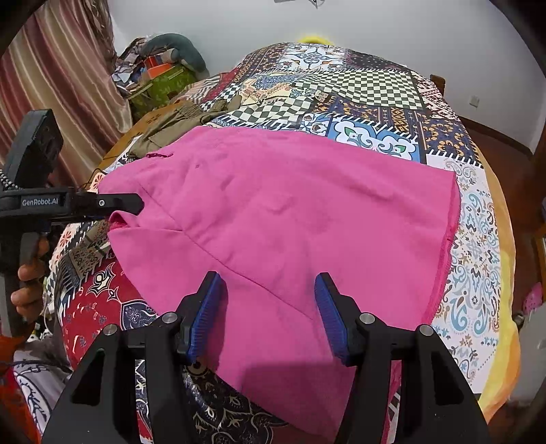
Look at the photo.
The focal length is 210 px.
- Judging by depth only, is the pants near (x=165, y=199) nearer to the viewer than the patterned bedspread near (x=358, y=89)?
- yes
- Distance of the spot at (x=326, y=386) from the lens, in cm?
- 8.1 cm
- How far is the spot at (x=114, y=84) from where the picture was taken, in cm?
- 112.3 cm
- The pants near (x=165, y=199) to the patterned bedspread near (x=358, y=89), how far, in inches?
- 17.9 in
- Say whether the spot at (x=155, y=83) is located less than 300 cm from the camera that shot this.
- yes
